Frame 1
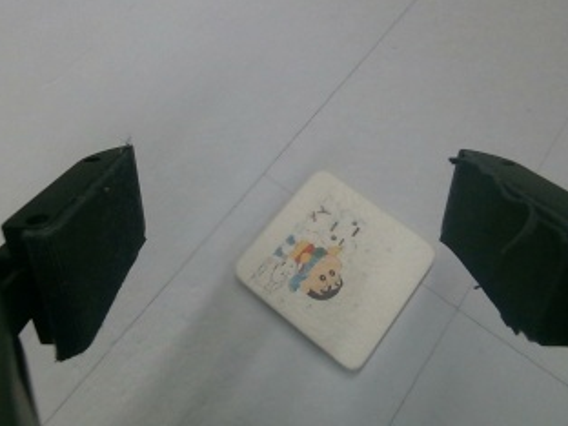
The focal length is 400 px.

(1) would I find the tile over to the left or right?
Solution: Right.
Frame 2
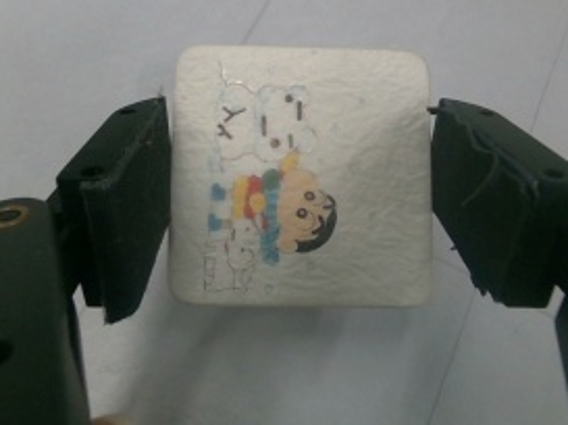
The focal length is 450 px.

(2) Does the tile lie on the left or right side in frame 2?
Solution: Right.
